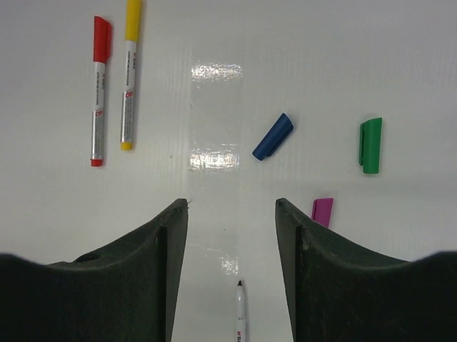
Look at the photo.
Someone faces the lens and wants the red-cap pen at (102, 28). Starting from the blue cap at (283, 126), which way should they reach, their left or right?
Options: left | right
right
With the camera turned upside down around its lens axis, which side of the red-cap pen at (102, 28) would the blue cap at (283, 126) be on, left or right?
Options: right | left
left
